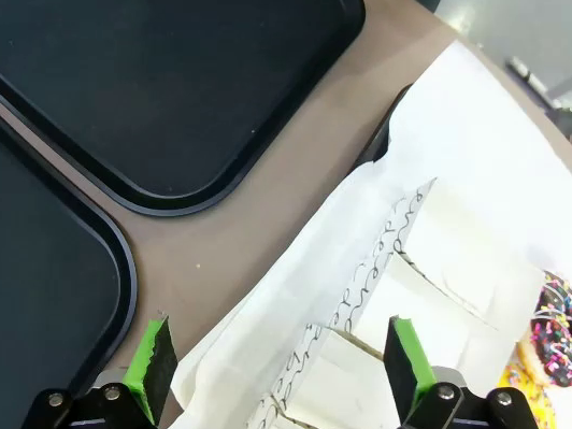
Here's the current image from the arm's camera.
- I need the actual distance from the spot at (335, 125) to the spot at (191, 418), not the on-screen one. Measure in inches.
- about 8.5 in
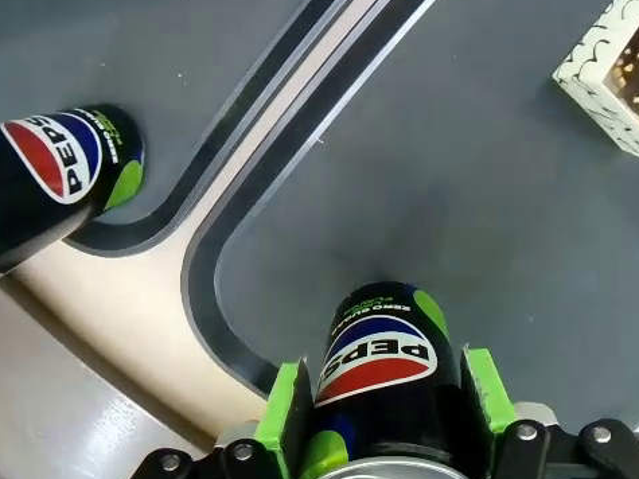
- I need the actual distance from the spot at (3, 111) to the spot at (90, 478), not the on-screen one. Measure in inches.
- about 10.7 in
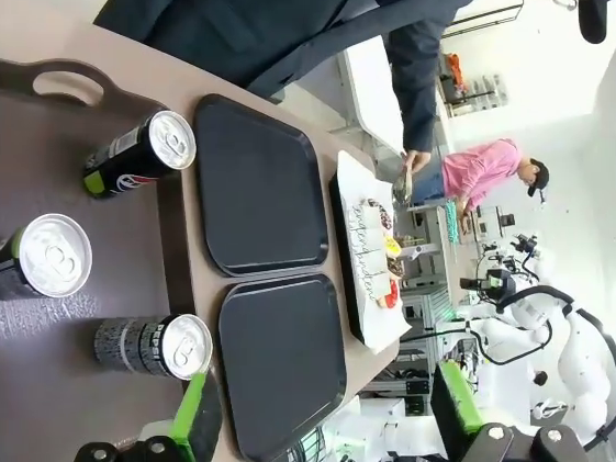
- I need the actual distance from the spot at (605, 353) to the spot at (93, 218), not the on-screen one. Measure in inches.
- about 46.4 in
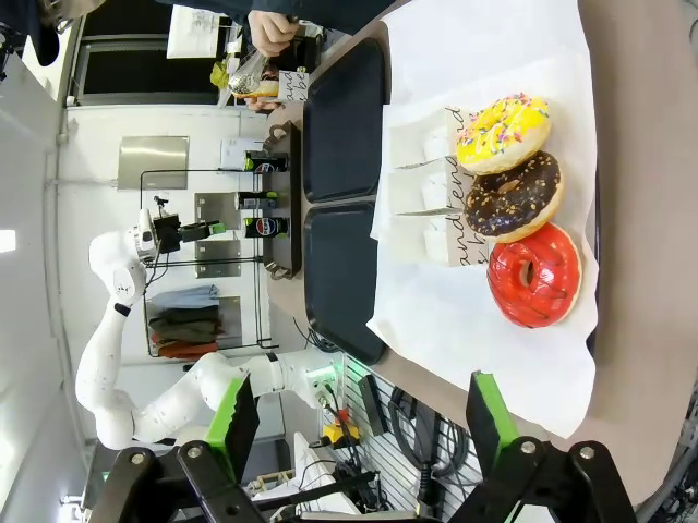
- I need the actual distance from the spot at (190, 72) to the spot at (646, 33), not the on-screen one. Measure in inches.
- about 163.0 in
